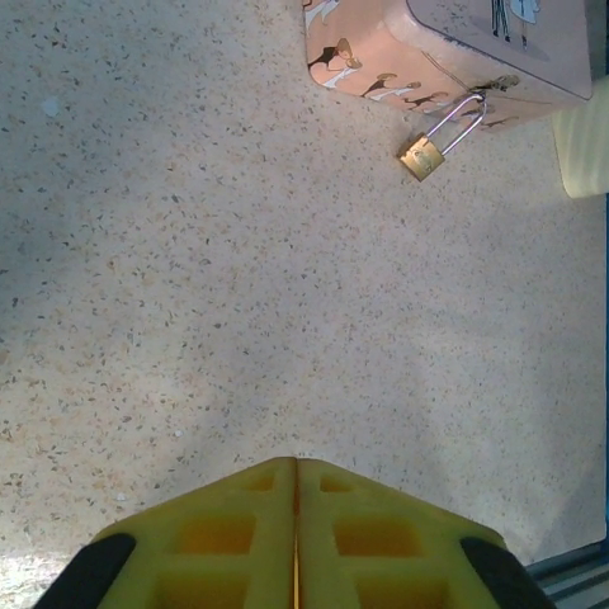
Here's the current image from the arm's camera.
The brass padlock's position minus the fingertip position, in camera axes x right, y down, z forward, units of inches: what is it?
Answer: [4.0, -5.8, 11.1]
